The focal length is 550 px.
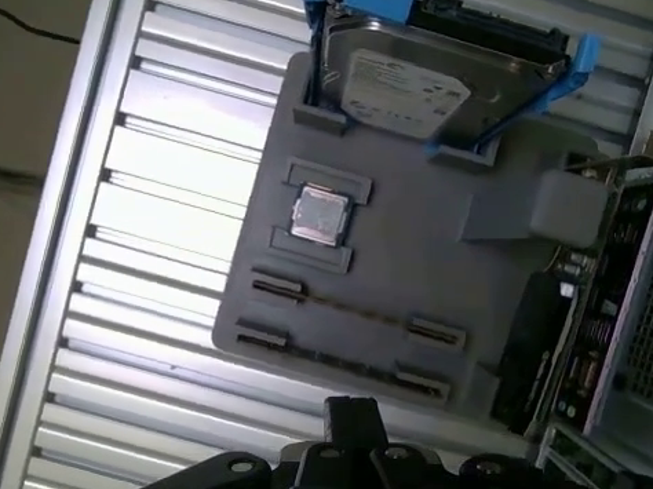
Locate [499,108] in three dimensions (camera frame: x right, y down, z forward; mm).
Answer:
(83, -66, 268)

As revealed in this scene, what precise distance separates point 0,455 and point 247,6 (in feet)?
1.164

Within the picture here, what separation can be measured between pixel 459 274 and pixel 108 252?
0.784ft

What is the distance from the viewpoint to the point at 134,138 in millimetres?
368

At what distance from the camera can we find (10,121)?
1.154 m

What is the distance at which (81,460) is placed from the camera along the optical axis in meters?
0.368

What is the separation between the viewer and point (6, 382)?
1.183 ft

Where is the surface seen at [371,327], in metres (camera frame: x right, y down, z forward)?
(0.030, 0.055, 0.364)

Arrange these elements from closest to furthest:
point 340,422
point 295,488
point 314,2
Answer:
point 295,488
point 340,422
point 314,2

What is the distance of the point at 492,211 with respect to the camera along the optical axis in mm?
312

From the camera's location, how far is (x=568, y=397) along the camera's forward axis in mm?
350

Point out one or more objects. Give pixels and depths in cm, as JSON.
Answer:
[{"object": "ram", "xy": [349, 311], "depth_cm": 36.3}, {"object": "grey tray", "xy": [422, 247], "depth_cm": 36.6}]

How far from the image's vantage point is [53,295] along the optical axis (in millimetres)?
365

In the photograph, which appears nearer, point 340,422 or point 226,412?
point 340,422

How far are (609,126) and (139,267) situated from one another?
336 mm

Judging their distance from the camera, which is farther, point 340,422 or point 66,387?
point 66,387

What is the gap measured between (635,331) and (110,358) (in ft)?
1.086

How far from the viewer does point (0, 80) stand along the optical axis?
1154mm
